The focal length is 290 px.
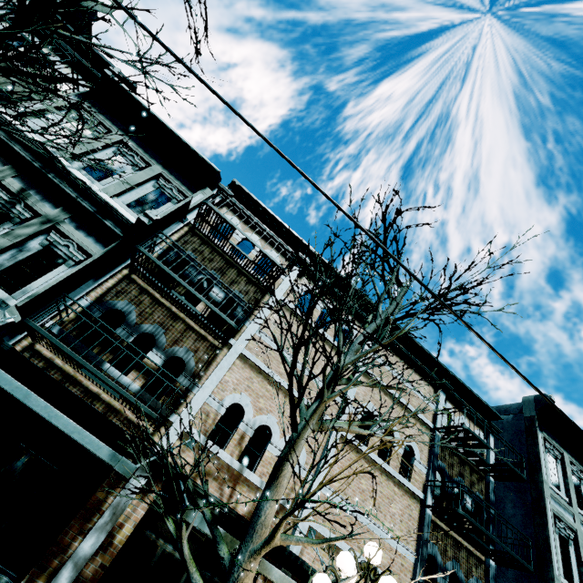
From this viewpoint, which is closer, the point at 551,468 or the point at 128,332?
the point at 128,332

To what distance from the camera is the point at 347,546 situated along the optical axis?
7672 mm

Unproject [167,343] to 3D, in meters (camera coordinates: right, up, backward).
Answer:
(-3.32, -1.40, -7.79)

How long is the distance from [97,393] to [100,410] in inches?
14.7

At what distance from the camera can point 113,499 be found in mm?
5930

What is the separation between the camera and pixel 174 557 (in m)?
6.11

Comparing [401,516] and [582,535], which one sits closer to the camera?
[401,516]

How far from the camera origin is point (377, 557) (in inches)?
154

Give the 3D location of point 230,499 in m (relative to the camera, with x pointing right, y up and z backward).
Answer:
(-1.46, -4.94, -6.92)

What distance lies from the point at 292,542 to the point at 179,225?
8757 millimetres

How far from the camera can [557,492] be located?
38.1ft

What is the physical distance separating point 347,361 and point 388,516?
22.6ft

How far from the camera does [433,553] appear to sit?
29.0 ft

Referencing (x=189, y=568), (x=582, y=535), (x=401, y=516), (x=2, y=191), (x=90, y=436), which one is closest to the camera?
(x=189, y=568)

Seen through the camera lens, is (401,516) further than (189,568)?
Yes

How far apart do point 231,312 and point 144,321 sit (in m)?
2.56

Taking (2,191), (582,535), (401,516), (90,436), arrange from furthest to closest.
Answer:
1. (582,535)
2. (401,516)
3. (2,191)
4. (90,436)

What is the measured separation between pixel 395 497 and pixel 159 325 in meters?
8.85

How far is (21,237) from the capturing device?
22.9ft

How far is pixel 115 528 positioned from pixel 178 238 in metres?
7.38

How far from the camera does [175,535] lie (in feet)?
10.9

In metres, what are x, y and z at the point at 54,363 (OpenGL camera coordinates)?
(-5.24, -1.58, -6.44)

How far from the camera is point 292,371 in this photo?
14.2 ft
